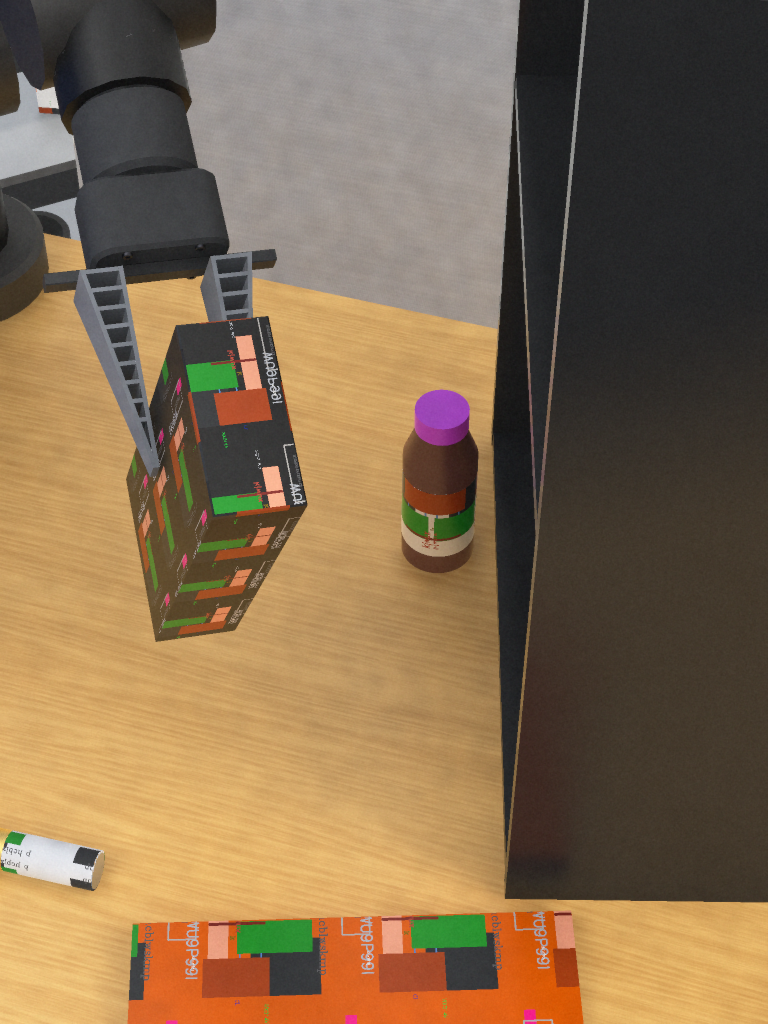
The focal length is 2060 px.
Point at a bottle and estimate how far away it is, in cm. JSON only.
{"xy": [439, 484], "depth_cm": 113.5}
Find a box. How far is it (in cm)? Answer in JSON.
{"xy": [215, 478], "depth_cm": 82.4}
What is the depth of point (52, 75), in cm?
97.3
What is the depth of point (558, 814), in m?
0.992
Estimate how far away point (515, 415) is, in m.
1.240
